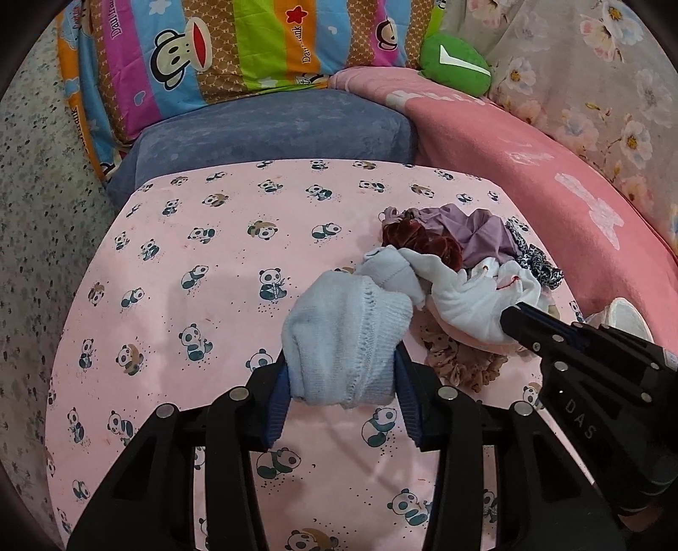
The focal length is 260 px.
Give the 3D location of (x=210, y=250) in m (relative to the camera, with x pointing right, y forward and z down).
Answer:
(-0.143, 0.252, -0.029)

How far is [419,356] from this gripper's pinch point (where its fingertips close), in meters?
0.098

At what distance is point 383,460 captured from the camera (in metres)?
0.151

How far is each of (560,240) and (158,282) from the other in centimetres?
63.8

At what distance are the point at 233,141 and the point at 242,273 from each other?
13.48 inches

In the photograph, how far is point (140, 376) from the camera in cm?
16.2

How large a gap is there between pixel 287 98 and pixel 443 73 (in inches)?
27.71

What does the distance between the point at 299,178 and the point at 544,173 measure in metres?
0.488

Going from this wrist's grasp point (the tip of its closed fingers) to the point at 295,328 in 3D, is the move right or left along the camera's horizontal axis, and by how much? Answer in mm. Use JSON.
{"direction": "left", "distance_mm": 19}

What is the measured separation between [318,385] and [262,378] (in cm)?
2.1

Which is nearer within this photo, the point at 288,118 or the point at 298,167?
the point at 298,167

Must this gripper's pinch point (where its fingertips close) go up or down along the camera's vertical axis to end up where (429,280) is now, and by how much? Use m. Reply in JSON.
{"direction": "up", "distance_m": 0.033}

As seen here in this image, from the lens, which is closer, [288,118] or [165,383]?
[165,383]

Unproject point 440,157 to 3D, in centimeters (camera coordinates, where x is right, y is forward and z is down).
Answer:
(24.2, 58.4, -30.8)

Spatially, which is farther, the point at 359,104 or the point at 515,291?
the point at 359,104

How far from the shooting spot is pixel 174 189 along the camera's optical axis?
0.323m

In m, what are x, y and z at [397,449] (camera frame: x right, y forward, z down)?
(0.037, 0.156, 0.124)

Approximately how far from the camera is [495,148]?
443 mm

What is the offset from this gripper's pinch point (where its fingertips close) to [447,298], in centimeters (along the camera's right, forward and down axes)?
(7.1, 4.1, -2.1)

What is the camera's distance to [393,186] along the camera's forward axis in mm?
344

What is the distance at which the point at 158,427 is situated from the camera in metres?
0.053

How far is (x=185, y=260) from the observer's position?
0.242m

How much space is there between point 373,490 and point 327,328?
0.447 feet

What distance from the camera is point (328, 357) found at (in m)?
0.096

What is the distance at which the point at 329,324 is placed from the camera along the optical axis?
0.100 meters

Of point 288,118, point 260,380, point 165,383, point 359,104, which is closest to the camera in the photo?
point 260,380

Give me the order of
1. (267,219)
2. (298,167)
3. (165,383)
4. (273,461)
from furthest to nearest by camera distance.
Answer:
(298,167)
(267,219)
(165,383)
(273,461)
